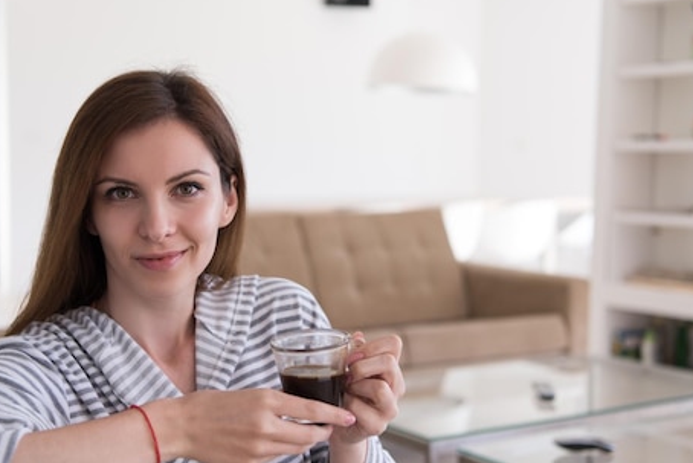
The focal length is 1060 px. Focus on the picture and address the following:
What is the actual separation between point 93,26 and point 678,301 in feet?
14.5

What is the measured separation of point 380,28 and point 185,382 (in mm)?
7371

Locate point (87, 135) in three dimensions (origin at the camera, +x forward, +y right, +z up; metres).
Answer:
(1.21, -0.30, 0.11)

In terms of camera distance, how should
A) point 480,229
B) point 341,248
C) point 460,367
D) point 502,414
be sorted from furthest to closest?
point 480,229
point 341,248
point 460,367
point 502,414

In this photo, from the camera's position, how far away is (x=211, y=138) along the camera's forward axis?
4.29 ft

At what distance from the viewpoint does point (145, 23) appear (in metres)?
7.36

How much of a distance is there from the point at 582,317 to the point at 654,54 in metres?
1.26

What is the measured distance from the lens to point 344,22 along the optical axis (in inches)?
325

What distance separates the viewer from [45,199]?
278 inches

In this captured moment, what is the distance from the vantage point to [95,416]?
1.19m

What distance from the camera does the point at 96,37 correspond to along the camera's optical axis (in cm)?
715

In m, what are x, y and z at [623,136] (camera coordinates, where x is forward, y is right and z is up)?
(4.77, 1.23, 0.42)

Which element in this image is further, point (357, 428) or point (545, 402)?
point (545, 402)

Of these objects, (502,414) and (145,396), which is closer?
(145,396)

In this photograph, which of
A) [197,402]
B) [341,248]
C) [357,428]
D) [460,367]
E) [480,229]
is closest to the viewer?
[197,402]

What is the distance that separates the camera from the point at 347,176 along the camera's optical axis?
27.5 ft

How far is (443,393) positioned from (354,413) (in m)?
2.19

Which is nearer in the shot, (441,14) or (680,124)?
(680,124)

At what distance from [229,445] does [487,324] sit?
329 cm

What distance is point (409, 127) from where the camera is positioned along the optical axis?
8679 millimetres

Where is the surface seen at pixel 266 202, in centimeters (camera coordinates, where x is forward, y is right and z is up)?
(775, -59, 21)

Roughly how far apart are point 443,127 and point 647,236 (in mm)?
4103

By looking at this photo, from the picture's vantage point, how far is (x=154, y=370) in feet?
4.09
